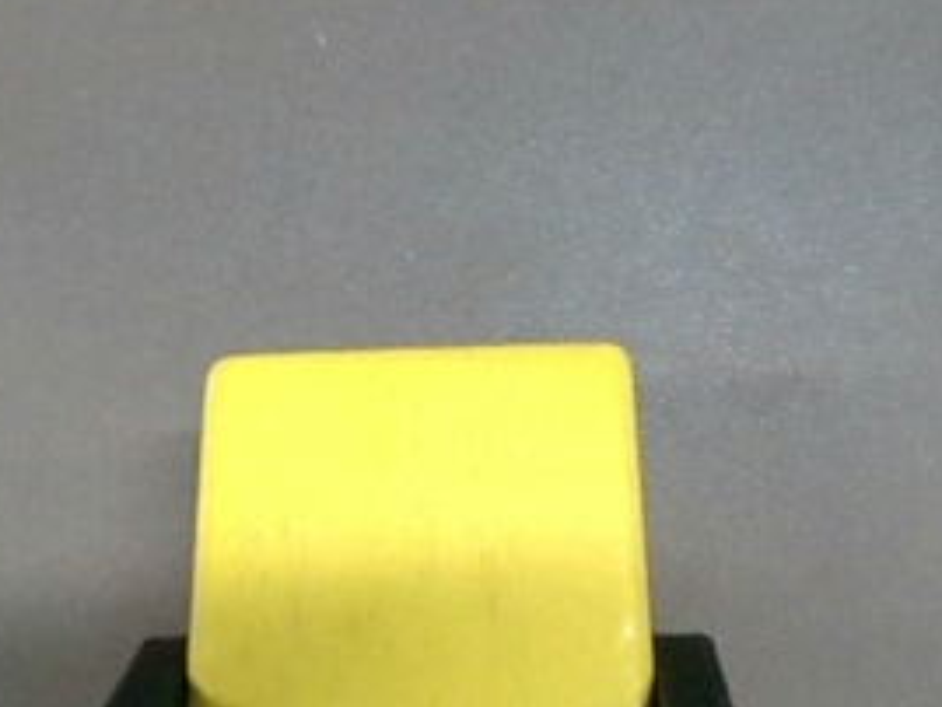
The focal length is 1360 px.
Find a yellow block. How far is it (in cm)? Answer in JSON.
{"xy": [418, 617], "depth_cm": 14.1}
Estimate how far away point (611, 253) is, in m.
0.199
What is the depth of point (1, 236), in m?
0.197
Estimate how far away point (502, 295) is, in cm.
19.8
